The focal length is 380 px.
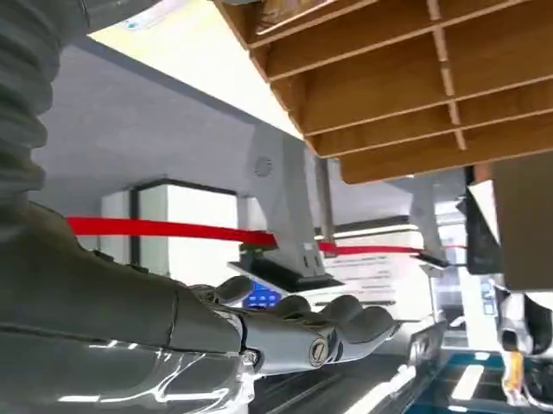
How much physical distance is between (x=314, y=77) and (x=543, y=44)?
139mm

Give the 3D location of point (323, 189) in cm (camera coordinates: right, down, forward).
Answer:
(26.2, -9.8, 205.7)

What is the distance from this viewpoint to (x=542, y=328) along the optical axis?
1.62 metres

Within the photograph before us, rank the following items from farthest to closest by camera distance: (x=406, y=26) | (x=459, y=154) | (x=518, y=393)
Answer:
1. (x=518, y=393)
2. (x=459, y=154)
3. (x=406, y=26)

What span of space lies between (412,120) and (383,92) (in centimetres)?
3.0

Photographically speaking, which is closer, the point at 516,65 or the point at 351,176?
the point at 516,65

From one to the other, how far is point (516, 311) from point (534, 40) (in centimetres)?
177.9

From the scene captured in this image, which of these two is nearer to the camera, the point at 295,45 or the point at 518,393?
the point at 295,45

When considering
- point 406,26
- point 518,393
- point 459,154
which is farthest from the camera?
point 518,393

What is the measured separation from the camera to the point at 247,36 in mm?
212

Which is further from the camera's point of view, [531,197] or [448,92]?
[531,197]

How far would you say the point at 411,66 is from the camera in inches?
9.21

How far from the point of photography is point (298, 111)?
26.4cm

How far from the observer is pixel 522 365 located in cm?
174.4

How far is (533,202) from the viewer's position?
1.054ft

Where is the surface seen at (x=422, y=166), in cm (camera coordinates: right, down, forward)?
(11.0, -3.0, 27.6)

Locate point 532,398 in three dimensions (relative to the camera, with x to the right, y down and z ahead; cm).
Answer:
(122.9, 91.9, 170.3)

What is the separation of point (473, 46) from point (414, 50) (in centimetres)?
3.5

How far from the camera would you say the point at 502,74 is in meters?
0.21

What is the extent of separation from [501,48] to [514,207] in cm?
17.4

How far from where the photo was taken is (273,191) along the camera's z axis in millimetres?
1522

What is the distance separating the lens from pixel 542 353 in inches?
64.53

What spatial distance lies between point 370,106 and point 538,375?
2171 mm
